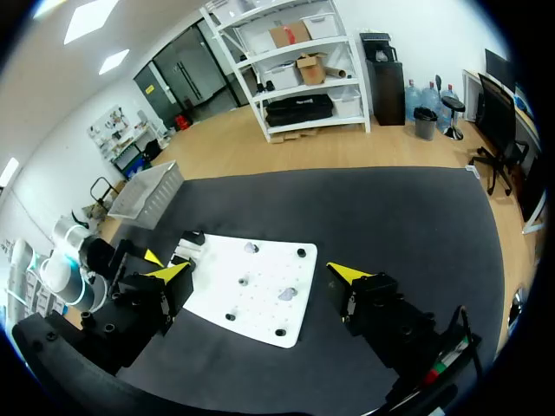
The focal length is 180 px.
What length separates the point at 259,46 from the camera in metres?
1.42

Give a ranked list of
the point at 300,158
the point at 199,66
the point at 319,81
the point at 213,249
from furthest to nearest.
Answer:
the point at 199,66 > the point at 300,158 > the point at 319,81 > the point at 213,249

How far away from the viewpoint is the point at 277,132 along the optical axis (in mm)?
2102

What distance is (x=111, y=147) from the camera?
2968 millimetres

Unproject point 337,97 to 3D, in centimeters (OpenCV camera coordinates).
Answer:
(71.2, -103.4, 149.4)

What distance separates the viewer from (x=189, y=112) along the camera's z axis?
4.05 m

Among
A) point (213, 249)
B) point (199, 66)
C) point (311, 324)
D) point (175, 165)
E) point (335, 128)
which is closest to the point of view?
point (311, 324)

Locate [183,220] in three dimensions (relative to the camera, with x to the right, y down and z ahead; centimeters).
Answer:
(-21.4, 4.8, 44.6)

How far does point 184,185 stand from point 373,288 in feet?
2.01

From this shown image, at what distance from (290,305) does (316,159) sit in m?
1.54

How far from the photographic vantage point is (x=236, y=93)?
3437mm

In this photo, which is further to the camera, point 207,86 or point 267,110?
point 207,86

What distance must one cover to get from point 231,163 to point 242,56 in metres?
2.08

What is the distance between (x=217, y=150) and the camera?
99.98 inches

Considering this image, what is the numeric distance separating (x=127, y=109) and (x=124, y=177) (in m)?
1.94

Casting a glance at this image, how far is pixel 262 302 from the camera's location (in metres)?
0.24

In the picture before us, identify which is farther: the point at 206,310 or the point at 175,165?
the point at 175,165

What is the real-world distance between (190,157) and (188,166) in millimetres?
317

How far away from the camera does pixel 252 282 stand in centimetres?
26.5

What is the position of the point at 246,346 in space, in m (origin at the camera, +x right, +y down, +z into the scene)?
(-0.027, 0.205, 0.201)

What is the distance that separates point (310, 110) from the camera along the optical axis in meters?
1.71

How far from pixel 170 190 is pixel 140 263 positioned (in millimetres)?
254

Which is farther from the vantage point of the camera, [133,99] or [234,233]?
[133,99]
